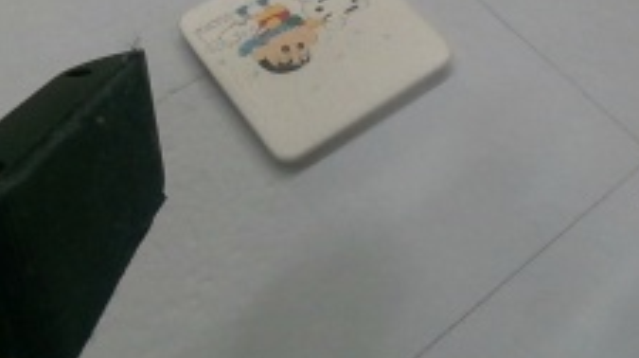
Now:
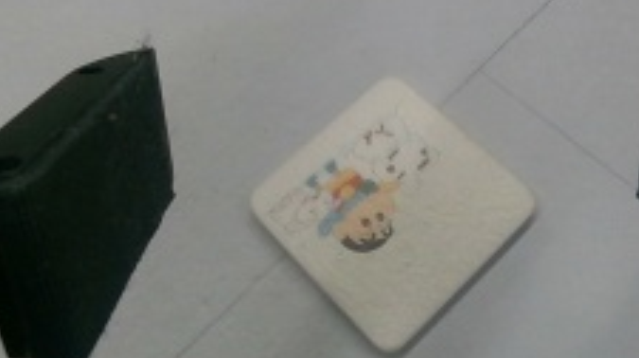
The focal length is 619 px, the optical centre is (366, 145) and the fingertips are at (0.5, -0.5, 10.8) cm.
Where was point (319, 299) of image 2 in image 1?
[229, 114]
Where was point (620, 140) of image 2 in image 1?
[545, 22]
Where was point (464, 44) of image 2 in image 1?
out of view
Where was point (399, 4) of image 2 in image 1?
out of view
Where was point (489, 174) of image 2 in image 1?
[412, 26]
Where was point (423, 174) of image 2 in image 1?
[349, 17]
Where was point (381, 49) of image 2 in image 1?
out of view
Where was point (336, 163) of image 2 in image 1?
out of view
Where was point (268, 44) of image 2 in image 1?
out of view
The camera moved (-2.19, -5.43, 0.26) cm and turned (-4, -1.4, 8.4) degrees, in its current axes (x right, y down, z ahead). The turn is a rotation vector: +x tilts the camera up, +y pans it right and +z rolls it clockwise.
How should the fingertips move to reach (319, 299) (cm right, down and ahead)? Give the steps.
Match in image 1: (229, 114)
Lens distortion: small
With the camera's turn undone = (229, 114) rotated by (4, 1.4, -8.4) degrees = (238, 90)
Shift in y = 90 - 299 = -209 px
Pixels from centre = 90 - 145 = -55 px
Depth = (focal length * move down - pixels from centre * move ahead) / shift = (619 * (-5.43) - (-55) * 0.26) / (-209) = (-3361.17 - (-14.3)) / (-209) = -3346.87 / (-209) = 16.0 cm
Right of the camera = (x - centre x) * depth / focal length = (319 - 366) * 16.0 / 619 = -1.2 cm
Down from the camera = (y - centre y) * depth / focal length = (299 - 145) * 16.0 / 619 = 4.0 cm
From the fingertips = (right, down, depth) - fingertips = (-1.2, 4.0, 16.0) - (0.5, -0.5, 10.8) = (-1.7, 4.5, 5.2) cm
Between the fingers? no
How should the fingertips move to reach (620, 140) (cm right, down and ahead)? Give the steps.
Match in image 1: (545, 22)
Lens distortion: small
With the camera's turn undone = (545, 22) rotated by (4, 1.4, -8.4) degrees = (541, -51)
Shift in y = -51 - 140 = -191 px
Pixels from centre = -51 - 145 = -196 px
Depth = (focal length * move down - pixels from centre * move ahead) / shift = (619 * (-5.43) - (-196) * 0.26) / (-191) = (-3361.17 - (-50.96)) / (-191) = -3310.21 / (-191) = 17.3 cm
Right of the camera = (x - centre x) * depth / focal length = (620 - 366) * 17.3 / 619 = 7.1 cm
Down from the camera = (y - centre y) * depth / focal length = (140 - 145) * 17.3 / 619 = -0.1 cm
From the fingertips = (right, down, depth) - fingertips = (7.1, -0.1, 17.3) - (0.5, -0.5, 10.8) = (6.6, 0.4, 6.5) cm
Between the fingers? no
